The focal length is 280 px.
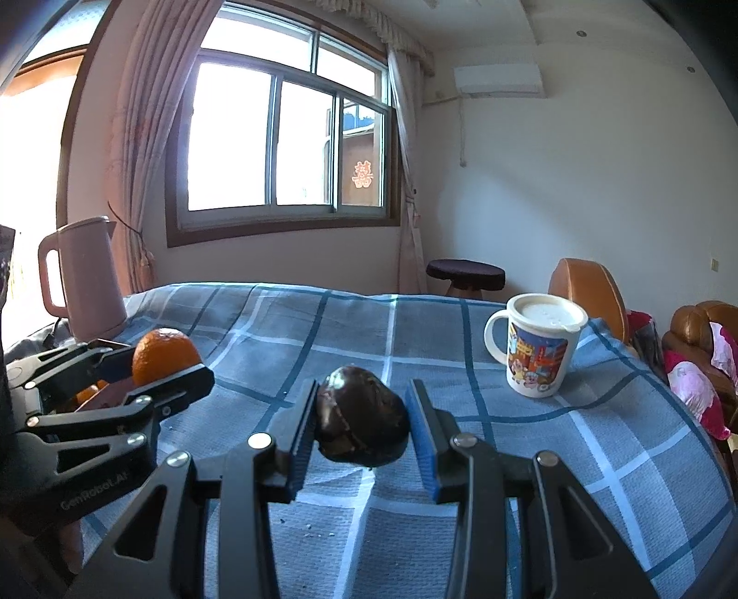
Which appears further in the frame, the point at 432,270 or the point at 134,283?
the point at 432,270

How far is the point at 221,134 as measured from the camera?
111.9 cm

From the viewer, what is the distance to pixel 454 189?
89.28 inches

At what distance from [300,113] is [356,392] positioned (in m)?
1.94

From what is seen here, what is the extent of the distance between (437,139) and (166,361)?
2779mm

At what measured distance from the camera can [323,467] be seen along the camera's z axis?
19.3 cm

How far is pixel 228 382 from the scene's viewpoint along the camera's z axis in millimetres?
287

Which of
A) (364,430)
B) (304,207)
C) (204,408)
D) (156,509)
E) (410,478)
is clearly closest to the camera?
(156,509)

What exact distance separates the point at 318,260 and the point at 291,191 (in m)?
0.48

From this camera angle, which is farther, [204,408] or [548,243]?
[548,243]

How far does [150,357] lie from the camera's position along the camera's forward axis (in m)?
0.12

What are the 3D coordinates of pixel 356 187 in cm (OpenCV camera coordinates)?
(-2.8, -101.6, 208.5)

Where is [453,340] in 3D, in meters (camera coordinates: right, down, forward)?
(0.123, 0.033, 0.360)

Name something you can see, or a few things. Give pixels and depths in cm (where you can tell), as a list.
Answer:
- dark brown wrinkled fruit [362, 422]: 9.4 cm
- pink kettle [86, 277]
- white cartoon mug [540, 346]: 24.1 cm
- orange [164, 355]: 12.3 cm

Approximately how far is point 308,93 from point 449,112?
4.477 ft

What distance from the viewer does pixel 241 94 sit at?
3.603 feet

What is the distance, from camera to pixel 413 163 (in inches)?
84.59

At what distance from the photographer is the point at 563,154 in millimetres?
1527
